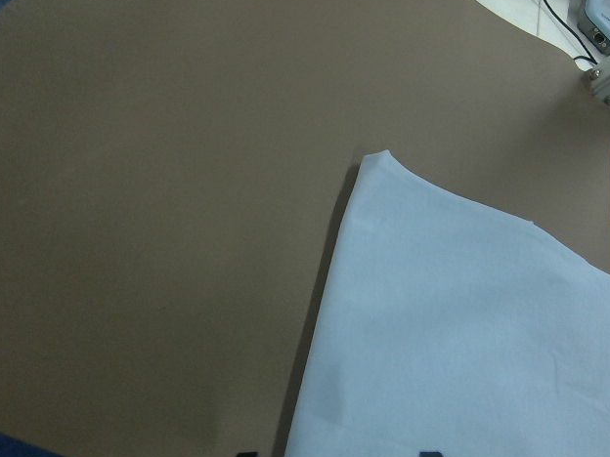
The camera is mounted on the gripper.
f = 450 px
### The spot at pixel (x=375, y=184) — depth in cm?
25.7 centimetres, roughly.

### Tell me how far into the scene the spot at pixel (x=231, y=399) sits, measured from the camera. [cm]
It's 18.5 centimetres away.

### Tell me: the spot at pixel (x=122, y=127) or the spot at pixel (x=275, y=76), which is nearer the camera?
Closer: the spot at pixel (x=122, y=127)

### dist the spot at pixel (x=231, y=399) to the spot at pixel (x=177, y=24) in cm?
The distance is about 19.6 centimetres.

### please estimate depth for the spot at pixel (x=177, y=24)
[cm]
About 24.9 centimetres.

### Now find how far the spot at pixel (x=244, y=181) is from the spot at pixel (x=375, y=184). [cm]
It comes to 7.6 centimetres.

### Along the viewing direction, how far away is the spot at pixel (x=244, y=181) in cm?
I'd estimate 22.7 centimetres.

